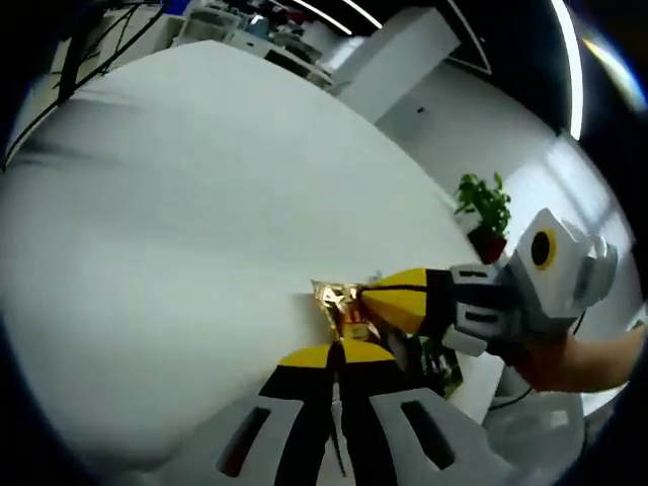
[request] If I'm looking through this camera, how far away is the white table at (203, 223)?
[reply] 0.120m
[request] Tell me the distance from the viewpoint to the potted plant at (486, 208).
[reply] 0.797m
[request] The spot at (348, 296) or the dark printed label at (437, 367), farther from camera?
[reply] The dark printed label at (437, 367)
